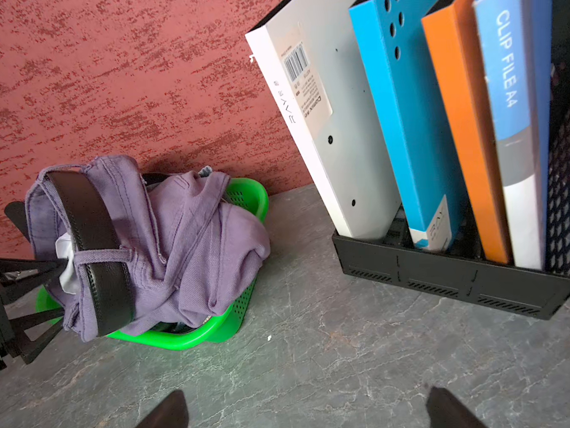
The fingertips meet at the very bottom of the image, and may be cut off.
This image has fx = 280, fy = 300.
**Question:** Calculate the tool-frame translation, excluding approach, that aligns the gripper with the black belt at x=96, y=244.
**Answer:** left 21.7 cm; down 3.8 cm

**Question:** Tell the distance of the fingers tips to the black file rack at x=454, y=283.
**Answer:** roughly 30.4 cm

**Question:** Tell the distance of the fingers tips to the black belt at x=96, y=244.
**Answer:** roughly 29.5 cm

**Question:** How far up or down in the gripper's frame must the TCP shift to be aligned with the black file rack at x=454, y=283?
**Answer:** down 9.9 cm

